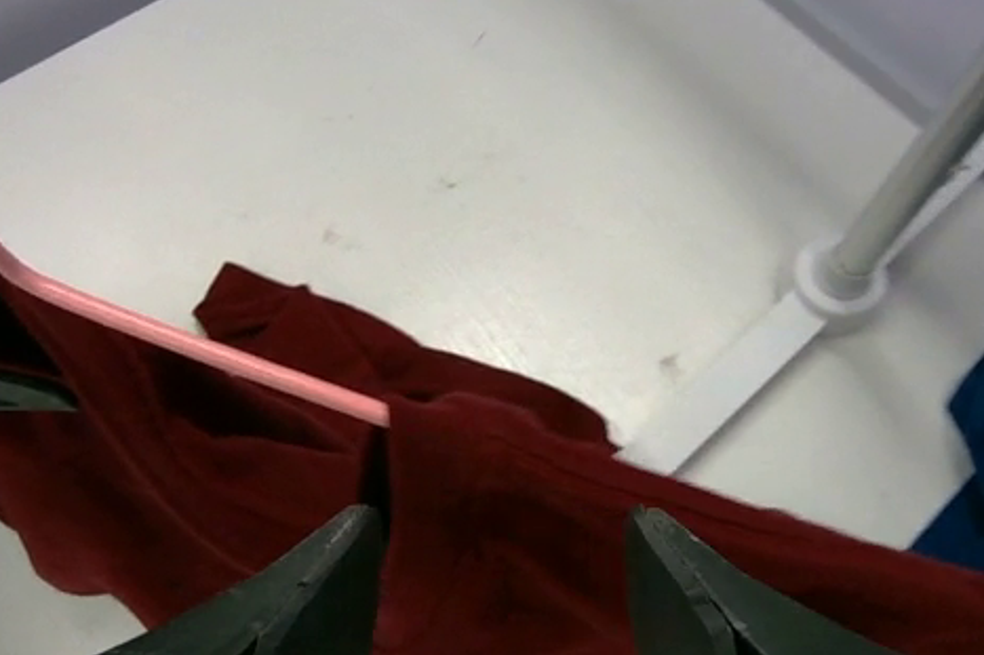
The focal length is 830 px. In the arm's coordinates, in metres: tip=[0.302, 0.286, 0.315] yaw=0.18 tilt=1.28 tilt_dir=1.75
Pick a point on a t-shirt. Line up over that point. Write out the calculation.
T-shirt: pixel (473, 443)
Going straight down, the gripper lands at: (505, 572)
Offset right in the picture ≈ -0.006 m
Offset up in the picture ≈ 0.021 m
Picture right, in the arm's axes = (cos(yaw), sin(yaw)) = (cos(0.18), sin(0.18)) = (0.984, 0.179)
Picture up, in the arm's axes = (-sin(yaw), cos(yaw)) = (-0.179, 0.984)
Move = offset right × picture right + offset up × picture up = -0.006 × (0.984, 0.179) + 0.021 × (-0.179, 0.984) = (-0.010, 0.020) m
New position = tip + move = (0.302, 0.286) + (-0.010, 0.020) = (0.292, 0.306) m
Length of the move = √((-0.010)² + 0.020²) = 0.022 m
Lined up before the move (within 0.02 m)? 0.022 ≥ 0.02, so no
